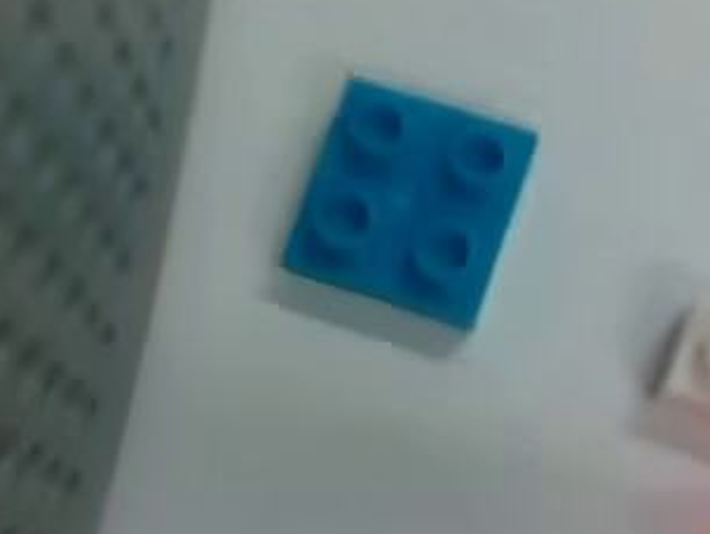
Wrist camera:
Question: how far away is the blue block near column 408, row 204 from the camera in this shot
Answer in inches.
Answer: 8.6 inches

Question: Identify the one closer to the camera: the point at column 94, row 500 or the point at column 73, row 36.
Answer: the point at column 73, row 36

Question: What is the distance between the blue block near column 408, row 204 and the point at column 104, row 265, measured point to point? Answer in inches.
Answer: 2.3 inches

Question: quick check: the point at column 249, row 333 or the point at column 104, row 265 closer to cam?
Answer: the point at column 104, row 265

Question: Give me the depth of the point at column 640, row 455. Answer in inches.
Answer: 8.6 inches

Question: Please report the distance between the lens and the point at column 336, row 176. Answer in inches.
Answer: 8.7 inches

